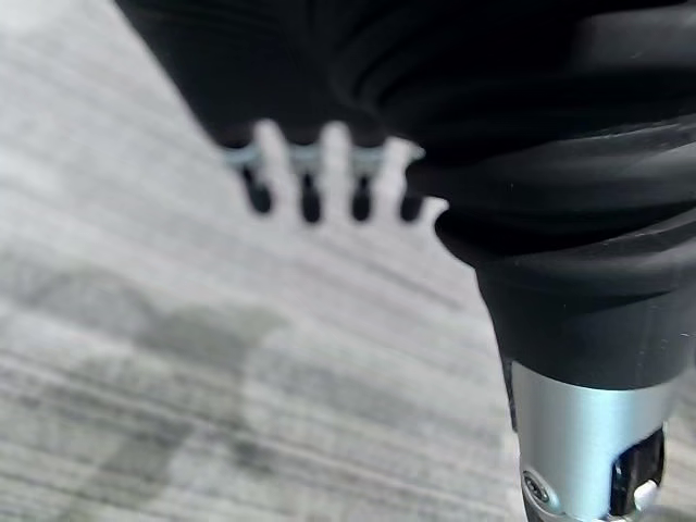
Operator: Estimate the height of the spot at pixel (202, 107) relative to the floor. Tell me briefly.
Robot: Relative to the floor, the height of the spot at pixel (202, 107) is 0.220 meters.
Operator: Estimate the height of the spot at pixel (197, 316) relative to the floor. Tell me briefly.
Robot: The spot at pixel (197, 316) is 0.000 meters above the floor.
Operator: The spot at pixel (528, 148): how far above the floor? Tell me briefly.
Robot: The spot at pixel (528, 148) is 0.269 meters above the floor.
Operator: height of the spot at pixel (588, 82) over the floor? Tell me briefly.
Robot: The spot at pixel (588, 82) is 0.281 meters above the floor.
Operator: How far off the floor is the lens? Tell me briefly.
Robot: The lens's height over the floor is 0.293 meters.
